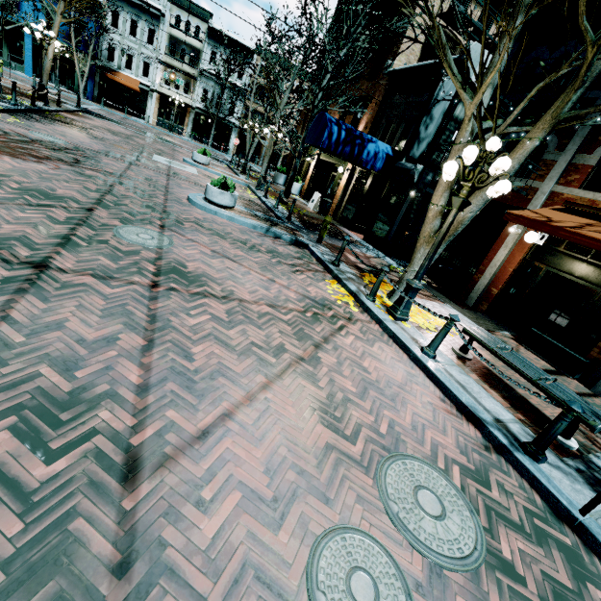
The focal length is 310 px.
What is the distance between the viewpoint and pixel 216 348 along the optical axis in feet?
12.2

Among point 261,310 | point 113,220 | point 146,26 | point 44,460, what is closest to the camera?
point 44,460

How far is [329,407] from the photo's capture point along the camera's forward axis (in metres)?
3.51

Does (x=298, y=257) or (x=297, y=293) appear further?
(x=298, y=257)

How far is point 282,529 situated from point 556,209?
10.5 metres

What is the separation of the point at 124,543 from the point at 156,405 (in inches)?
41.9

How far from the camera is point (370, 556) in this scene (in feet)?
7.28

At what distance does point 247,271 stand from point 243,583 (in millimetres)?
5058

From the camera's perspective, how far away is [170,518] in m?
1.99

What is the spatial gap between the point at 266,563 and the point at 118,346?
2370 millimetres

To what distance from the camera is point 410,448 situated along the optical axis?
3.39m

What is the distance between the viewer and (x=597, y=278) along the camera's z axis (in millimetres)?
8084

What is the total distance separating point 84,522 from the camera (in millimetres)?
1809

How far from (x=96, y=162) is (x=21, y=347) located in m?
9.37

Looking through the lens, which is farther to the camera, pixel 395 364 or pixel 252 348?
pixel 395 364

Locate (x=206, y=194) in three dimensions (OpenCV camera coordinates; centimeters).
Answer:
(-298, -334, 976)

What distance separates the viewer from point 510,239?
9886 millimetres

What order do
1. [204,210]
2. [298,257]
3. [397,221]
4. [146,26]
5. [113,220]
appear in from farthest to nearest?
1. [146,26]
2. [397,221]
3. [204,210]
4. [298,257]
5. [113,220]

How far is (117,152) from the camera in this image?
12665 mm

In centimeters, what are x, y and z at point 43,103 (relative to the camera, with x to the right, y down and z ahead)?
(-1372, -1053, 1657)

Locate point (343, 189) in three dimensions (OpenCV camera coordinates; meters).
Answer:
(2.41, -6.14, 17.14)

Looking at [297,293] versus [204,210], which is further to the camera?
[204,210]

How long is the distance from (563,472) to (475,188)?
4518 mm
